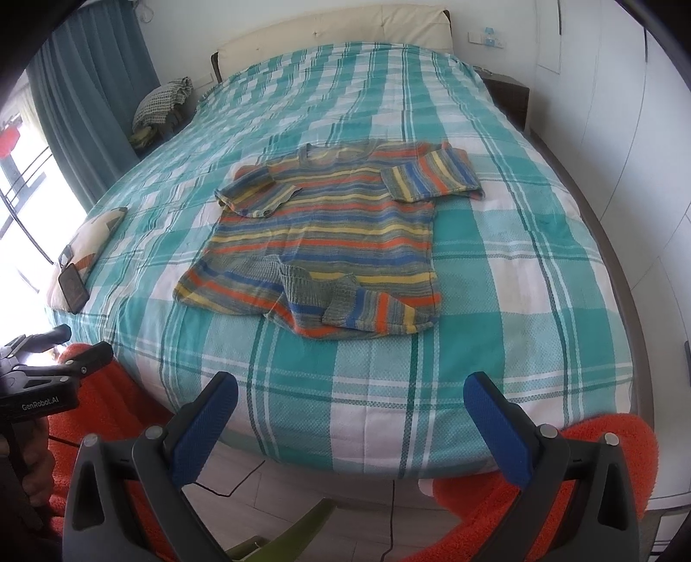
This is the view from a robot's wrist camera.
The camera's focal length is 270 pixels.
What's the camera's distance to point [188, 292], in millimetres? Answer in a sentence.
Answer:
Point [188, 292] is at a depth of 336mm.
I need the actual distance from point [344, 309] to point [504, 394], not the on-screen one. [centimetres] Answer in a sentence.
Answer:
The segment joining point [344, 309] and point [504, 394] has a length of 19.2cm.
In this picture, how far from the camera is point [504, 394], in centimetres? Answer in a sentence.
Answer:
From the lens, point [504, 394] is about 22.6cm away.
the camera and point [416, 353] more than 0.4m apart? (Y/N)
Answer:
N.
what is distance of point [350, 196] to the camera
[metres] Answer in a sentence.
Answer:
The distance between the lens and point [350, 196] is 0.412m.
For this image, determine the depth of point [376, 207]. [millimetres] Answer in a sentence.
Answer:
Measured from the camera, point [376, 207] is 389mm away.
